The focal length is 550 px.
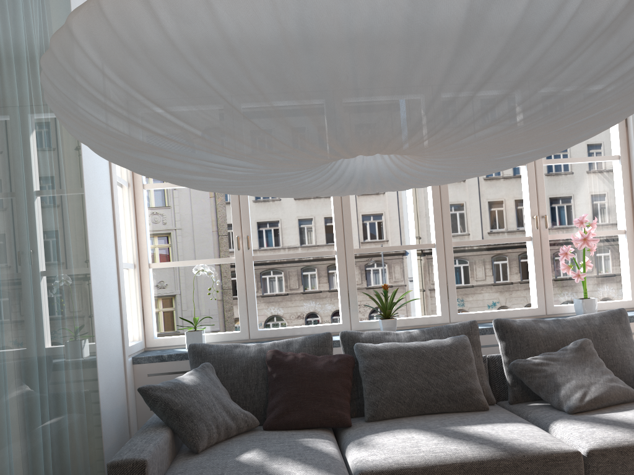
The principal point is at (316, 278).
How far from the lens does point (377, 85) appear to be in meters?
0.86

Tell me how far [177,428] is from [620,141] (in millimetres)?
3516

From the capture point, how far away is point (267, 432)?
2755 millimetres

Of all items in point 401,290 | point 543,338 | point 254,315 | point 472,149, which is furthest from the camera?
point 401,290

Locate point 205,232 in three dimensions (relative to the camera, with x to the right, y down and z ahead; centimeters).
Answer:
(-1226, -503, 6009)

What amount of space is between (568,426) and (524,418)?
1.05 feet

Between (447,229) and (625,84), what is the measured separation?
2799mm

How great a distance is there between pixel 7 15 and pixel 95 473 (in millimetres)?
1954

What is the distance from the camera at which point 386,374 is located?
290cm

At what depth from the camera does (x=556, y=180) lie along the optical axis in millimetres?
49028

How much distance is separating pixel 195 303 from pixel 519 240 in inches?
2288

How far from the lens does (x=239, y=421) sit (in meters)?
2.74

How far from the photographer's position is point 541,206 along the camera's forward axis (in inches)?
151

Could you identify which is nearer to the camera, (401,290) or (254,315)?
(254,315)

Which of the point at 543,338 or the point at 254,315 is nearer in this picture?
the point at 543,338

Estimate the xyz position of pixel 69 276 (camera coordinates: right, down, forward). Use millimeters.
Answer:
(-1089, -11, 2411)

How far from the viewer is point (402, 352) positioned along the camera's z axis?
9.77 ft

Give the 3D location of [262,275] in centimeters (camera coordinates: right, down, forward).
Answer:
(-603, -34, 6023)

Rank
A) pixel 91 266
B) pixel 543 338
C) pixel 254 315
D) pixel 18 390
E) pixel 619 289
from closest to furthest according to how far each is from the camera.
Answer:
pixel 18 390 < pixel 91 266 < pixel 543 338 < pixel 254 315 < pixel 619 289

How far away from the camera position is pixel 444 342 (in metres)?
3.03

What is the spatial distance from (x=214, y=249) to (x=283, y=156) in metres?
60.0

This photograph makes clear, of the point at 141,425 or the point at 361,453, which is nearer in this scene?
the point at 361,453

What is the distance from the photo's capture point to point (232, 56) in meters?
0.81
